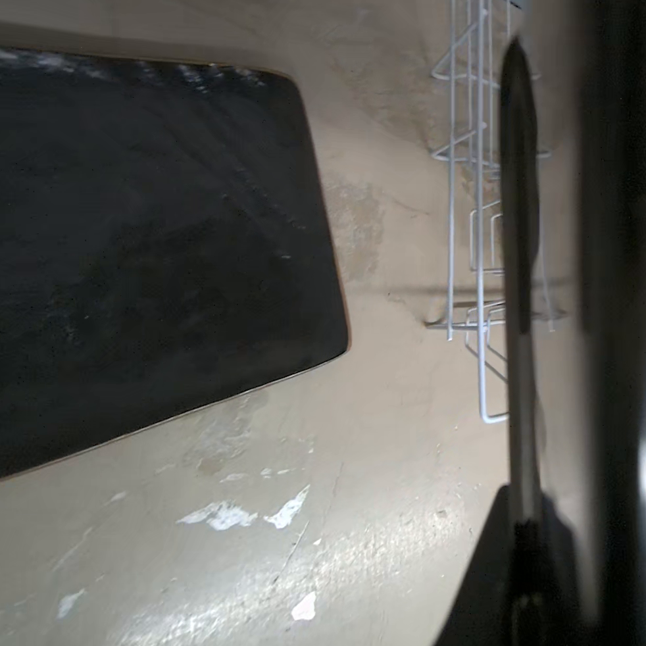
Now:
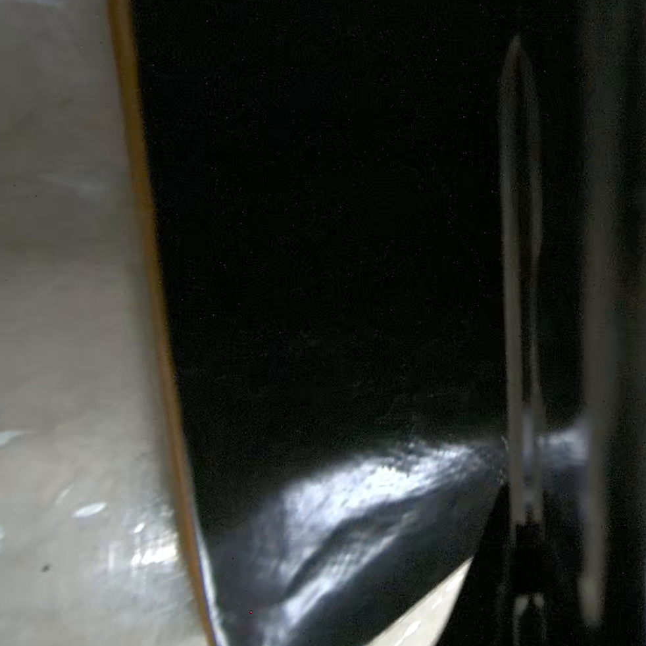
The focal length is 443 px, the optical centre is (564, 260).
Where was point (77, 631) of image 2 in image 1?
out of view
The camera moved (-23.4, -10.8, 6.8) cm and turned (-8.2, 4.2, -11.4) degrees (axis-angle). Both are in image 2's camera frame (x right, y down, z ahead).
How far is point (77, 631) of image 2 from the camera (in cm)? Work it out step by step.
In image 1: out of view, so can't triangulate
Depth by eye ≈ 9.9 cm
